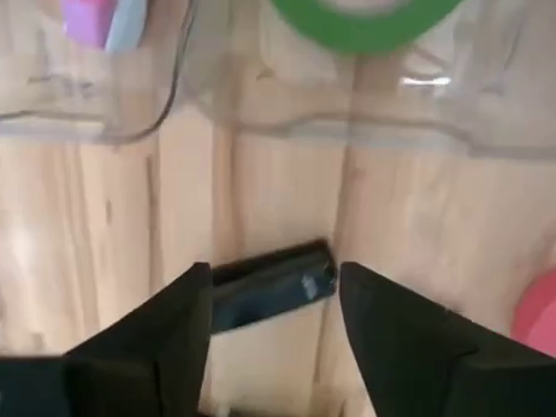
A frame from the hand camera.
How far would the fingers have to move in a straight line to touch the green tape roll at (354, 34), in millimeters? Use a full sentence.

The straight-line distance between the gripper tips and the green tape roll at (354, 34) is 155 mm.

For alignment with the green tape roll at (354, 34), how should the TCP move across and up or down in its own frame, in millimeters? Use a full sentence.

To center the green tape roll at (354, 34) on the tool axis, the gripper moves 47 mm to the right and 75 mm up.

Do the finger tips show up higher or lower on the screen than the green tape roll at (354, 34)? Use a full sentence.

The finger tips are lower in the image.

